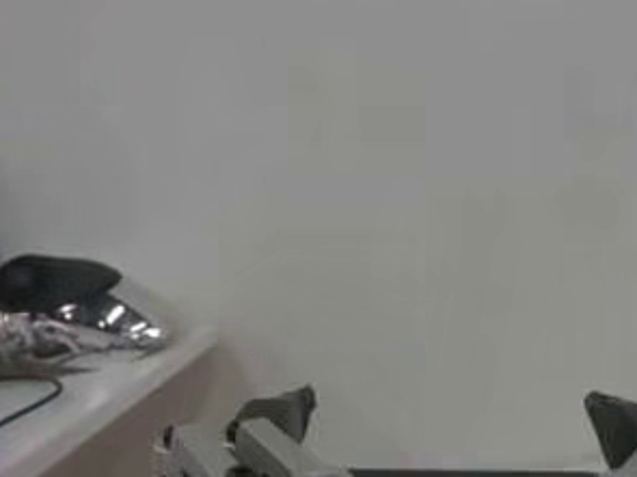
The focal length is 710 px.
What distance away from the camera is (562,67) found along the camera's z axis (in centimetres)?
63.7

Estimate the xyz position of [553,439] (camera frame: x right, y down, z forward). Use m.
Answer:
(0.236, 0.202, 0.688)

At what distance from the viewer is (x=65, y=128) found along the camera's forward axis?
30.73 inches

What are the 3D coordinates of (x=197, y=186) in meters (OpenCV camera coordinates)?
(-0.119, -0.053, 0.749)

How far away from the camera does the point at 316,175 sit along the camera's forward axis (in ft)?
2.343

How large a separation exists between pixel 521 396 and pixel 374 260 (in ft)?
0.657

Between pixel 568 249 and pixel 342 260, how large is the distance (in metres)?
0.224

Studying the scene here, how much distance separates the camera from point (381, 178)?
697mm

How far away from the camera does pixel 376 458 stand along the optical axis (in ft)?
2.421

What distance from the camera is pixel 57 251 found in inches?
31.56

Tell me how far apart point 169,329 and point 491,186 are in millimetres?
350

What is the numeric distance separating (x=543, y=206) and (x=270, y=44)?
309mm

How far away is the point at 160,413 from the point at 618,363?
1.580ft

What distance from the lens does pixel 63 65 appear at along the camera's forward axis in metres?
0.773

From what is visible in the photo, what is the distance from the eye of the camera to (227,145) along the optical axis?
735 millimetres

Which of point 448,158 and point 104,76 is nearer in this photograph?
point 448,158

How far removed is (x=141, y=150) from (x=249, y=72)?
0.140m

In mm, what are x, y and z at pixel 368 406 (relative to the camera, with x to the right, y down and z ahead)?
(53, 173, 734)

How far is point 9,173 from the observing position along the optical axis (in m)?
0.805

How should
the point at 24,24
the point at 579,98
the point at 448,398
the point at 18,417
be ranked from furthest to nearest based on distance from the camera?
the point at 24,24, the point at 448,398, the point at 579,98, the point at 18,417

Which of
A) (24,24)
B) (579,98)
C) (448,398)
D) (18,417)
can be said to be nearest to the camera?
(18,417)

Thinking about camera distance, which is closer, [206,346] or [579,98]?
[579,98]

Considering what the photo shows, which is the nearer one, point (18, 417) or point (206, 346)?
point (18, 417)
